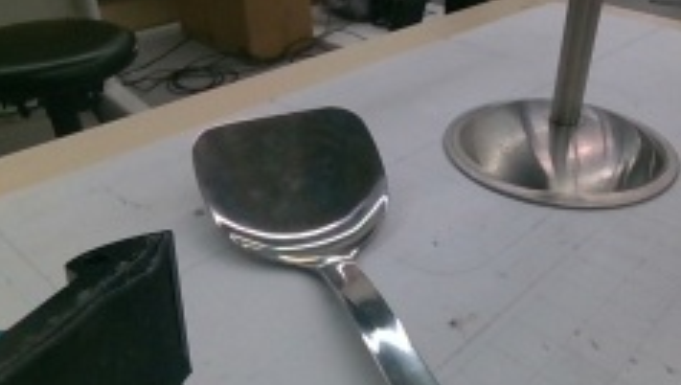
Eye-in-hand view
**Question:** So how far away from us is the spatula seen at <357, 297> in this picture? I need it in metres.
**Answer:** 0.265

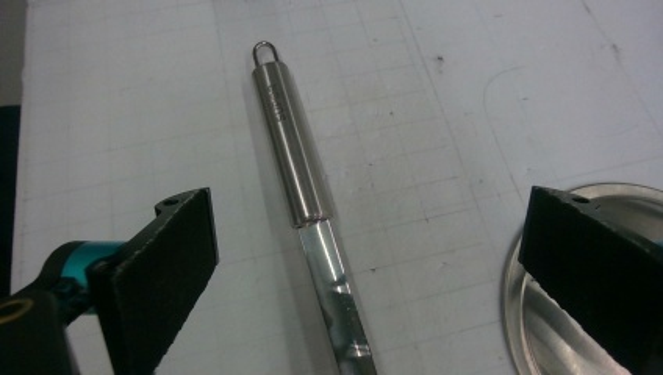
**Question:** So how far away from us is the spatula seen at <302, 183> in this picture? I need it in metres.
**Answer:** 0.171

